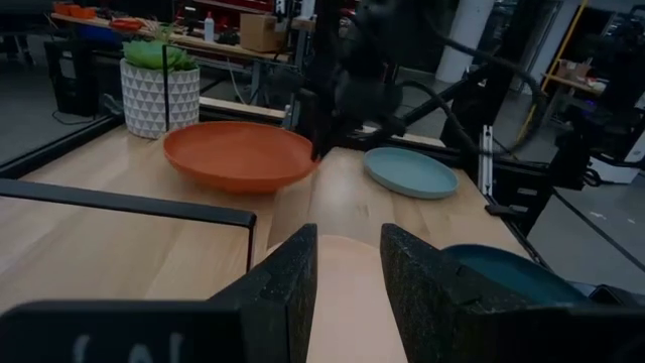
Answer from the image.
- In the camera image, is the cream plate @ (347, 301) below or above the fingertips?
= below
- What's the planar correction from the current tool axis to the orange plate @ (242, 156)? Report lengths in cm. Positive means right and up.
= -14.3, -8.0
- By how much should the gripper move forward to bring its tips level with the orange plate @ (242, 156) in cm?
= 40.8
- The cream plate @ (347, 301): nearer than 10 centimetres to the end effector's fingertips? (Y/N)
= N
